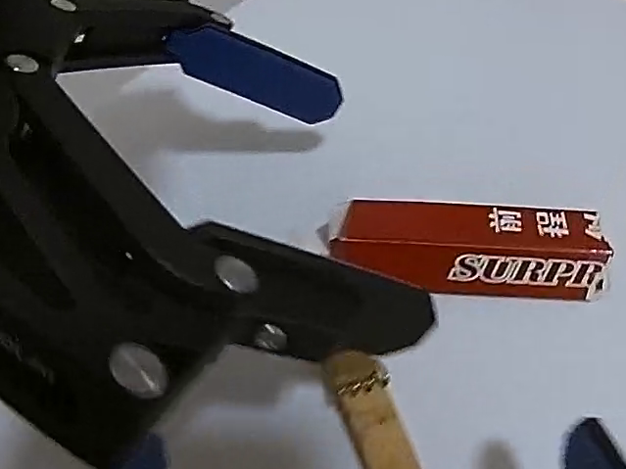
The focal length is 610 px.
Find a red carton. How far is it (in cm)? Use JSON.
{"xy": [479, 253], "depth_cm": 16.7}
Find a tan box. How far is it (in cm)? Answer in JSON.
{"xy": [376, 434], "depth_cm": 14.3}
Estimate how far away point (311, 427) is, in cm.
15.3
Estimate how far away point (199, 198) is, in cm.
21.0
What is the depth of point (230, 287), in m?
0.096
